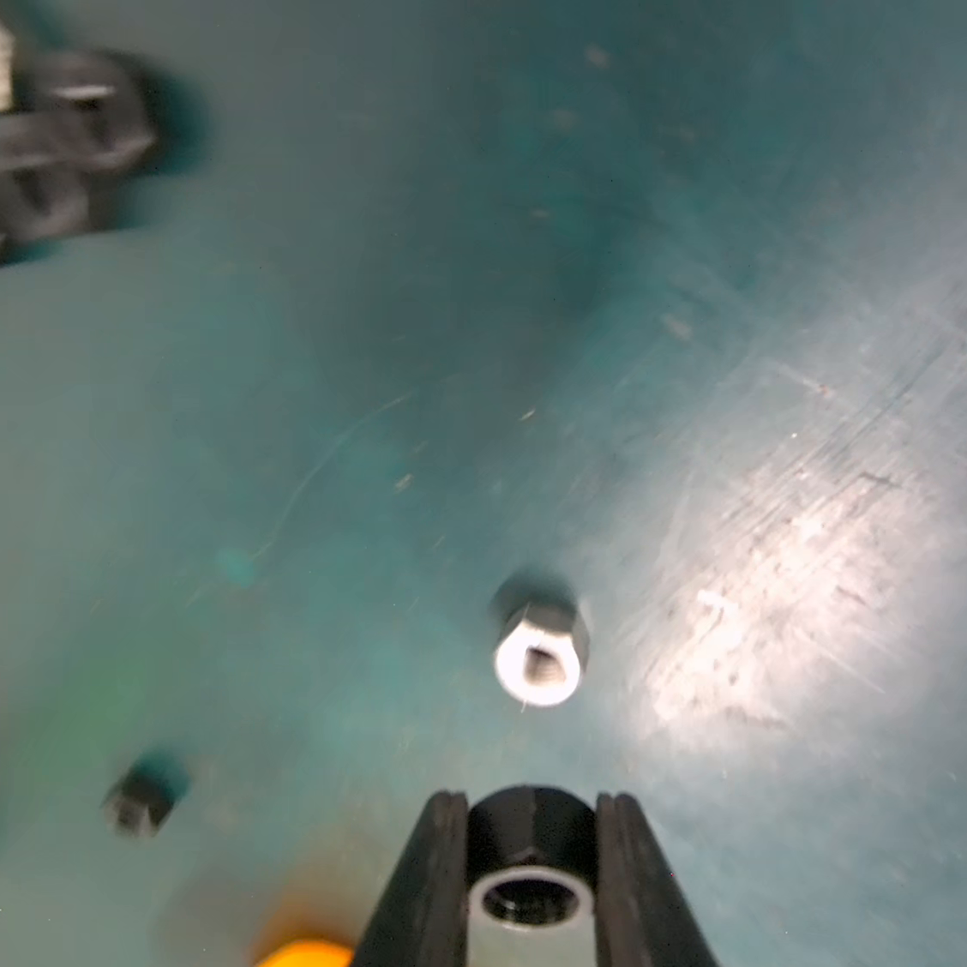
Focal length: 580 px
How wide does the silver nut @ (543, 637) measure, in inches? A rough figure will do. Something like 1 in.
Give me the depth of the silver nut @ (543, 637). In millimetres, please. 156 mm or so.
